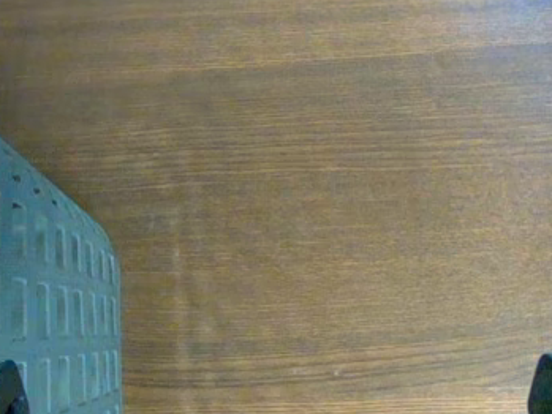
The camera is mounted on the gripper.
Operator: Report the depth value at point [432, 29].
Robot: 0.449 m
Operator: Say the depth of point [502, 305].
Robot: 0.388 m
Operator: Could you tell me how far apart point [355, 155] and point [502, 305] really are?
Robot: 0.165 m
